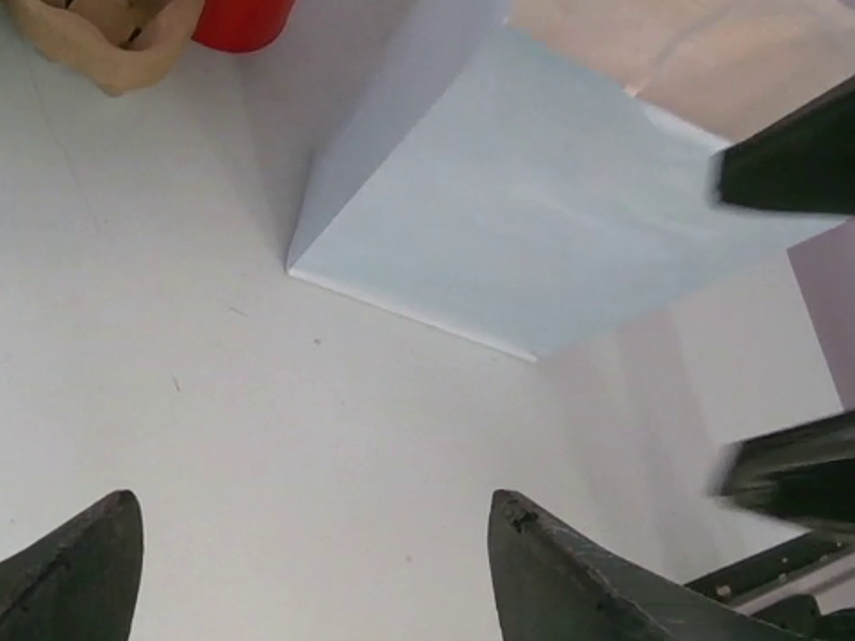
Query: Would the gripper still be short of the paper bag @ (755,54) after advancing 60 centimeters in the direction it points? (yes/no)
Result: No
Query: How far left or right should I steer the arm to line up with the paper bag @ (755,54)? Give it in centimetres. Number only. Positive means left.
Result: -24.2
